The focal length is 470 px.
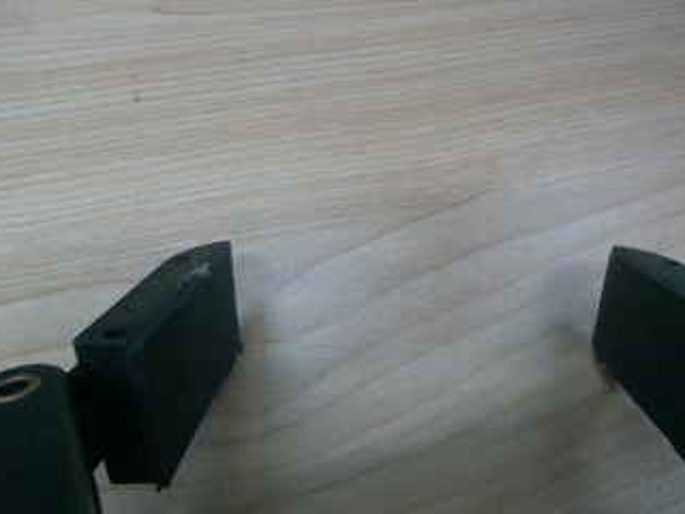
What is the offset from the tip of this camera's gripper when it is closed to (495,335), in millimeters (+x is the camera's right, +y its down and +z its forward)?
(25, 14, 14)

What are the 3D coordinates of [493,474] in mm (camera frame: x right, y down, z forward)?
(38, 55, 114)

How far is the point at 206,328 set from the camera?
0.280ft

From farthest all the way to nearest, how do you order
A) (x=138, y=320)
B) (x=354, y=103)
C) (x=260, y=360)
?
1. (x=354, y=103)
2. (x=260, y=360)
3. (x=138, y=320)

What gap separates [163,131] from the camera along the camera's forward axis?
0.153 meters

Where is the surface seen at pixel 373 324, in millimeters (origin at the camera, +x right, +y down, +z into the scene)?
(9, 19, 128)

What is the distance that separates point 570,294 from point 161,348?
11.0cm

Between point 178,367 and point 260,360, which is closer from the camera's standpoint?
point 178,367

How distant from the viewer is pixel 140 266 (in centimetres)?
13.5

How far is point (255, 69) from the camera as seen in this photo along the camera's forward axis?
16.3 centimetres

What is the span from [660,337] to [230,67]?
0.151 meters

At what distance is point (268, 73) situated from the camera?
16.3 cm

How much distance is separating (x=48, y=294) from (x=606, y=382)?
15.6 centimetres

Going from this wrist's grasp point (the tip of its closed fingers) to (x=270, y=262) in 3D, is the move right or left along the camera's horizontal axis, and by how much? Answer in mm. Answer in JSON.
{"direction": "left", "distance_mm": 38}

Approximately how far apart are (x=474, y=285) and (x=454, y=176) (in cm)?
3.6

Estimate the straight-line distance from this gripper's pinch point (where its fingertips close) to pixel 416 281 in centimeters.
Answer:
2.0

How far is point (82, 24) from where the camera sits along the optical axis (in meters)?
0.174

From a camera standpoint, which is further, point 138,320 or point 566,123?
point 566,123

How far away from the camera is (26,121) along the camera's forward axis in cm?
15.6

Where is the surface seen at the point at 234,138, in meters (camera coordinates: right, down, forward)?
(-0.034, -0.038, 0.152)

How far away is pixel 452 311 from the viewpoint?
0.129 m

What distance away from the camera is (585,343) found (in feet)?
0.414

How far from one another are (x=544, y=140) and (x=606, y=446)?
0.095 meters

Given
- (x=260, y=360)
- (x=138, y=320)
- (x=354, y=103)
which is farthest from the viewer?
(x=354, y=103)

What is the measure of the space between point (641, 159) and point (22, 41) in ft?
0.712

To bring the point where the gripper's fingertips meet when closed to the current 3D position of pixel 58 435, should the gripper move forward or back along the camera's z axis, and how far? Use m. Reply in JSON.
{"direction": "back", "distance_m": 0.057}
